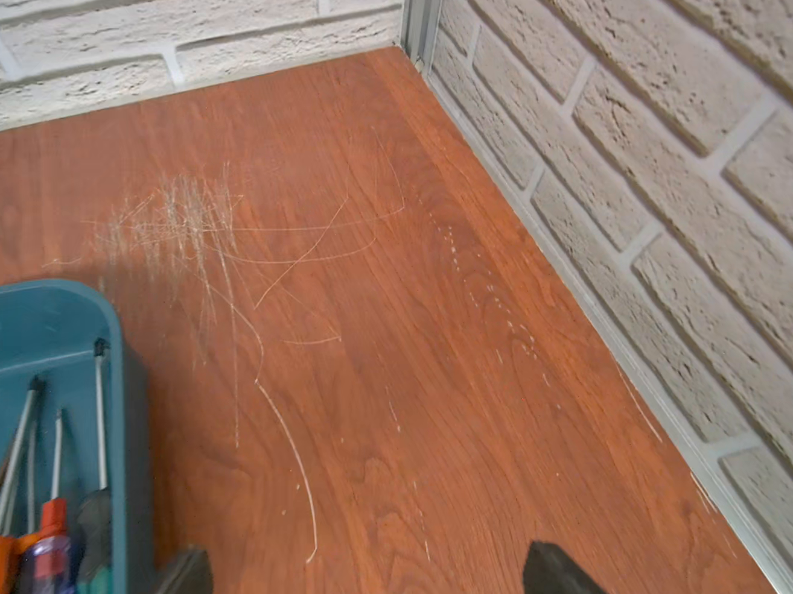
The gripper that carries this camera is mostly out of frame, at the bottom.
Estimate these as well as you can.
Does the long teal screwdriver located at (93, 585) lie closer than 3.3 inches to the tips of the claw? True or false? False.
